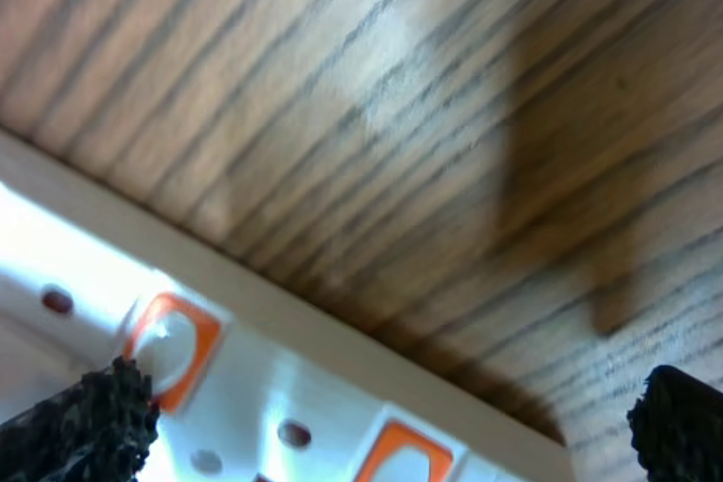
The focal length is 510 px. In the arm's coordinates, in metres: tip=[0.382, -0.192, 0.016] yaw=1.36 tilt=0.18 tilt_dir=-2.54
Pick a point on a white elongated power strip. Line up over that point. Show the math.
White elongated power strip: at (300, 406)
Going straight down, the gripper lands at: (414, 326)
Gap right in the picture: about -0.020 m
Gap up in the picture: about -0.007 m
Picture right, in the arm's axes = (cos(yaw), sin(yaw)) = (cos(1.36), sin(1.36)) = (0.209, 0.978)
Picture up, in the arm's axes = (-sin(yaw), cos(yaw)) = (-0.978, 0.209)
Move = gap right * picture right + gap up * picture up = -0.020 * (0.209, 0.978) + (-0.007) * (-0.978, 0.209) = (0.003, -0.021) m
Target = tip + move = (0.382, -0.192) + (0.003, -0.021) = (0.385, -0.213) m
Length of the move = sqrt(0.003^2 + (-0.021)^2) = 0.021 m
Lined up before the move (within 0.02 m)? 0.021 >= 0.02, so no
